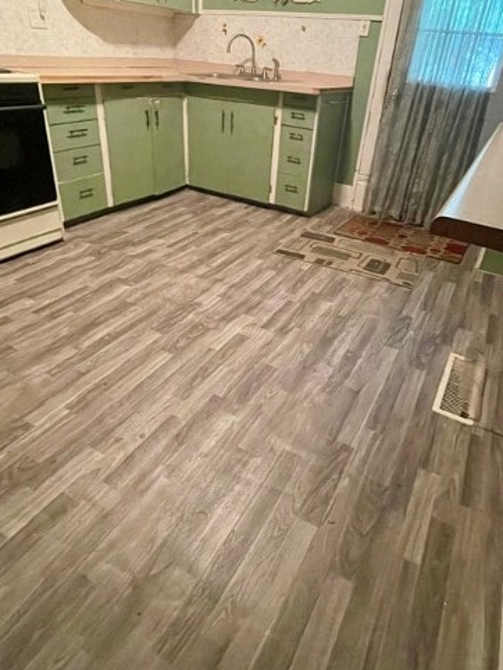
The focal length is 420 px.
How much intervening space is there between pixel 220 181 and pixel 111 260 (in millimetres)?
1336

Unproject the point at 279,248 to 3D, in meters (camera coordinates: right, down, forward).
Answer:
(0.19, -0.58, 2.65)

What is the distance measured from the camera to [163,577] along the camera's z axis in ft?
3.53

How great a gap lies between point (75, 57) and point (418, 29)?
240cm

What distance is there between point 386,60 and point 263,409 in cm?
272

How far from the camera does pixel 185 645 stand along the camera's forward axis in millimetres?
972

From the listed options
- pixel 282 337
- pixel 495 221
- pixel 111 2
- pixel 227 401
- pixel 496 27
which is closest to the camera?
pixel 495 221

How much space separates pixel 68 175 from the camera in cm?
257

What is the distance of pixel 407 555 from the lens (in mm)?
1126

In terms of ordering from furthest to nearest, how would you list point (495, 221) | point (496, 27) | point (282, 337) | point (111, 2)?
point (111, 2)
point (496, 27)
point (282, 337)
point (495, 221)

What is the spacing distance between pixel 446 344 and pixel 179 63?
3.42 metres

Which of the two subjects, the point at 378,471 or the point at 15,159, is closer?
the point at 378,471

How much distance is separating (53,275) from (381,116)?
2523 mm

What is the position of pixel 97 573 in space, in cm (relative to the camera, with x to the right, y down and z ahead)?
(-36, 56, 108)

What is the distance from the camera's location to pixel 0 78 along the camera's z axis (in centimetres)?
194

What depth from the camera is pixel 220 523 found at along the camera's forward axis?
1190 mm

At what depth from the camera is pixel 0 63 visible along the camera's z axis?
96.8 inches

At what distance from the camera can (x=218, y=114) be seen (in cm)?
304

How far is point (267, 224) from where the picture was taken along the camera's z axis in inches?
117

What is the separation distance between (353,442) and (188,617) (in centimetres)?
69

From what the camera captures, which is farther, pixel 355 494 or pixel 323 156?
pixel 323 156

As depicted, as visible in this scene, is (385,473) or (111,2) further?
(111,2)

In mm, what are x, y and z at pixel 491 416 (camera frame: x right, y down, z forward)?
(881, 287, 1514)
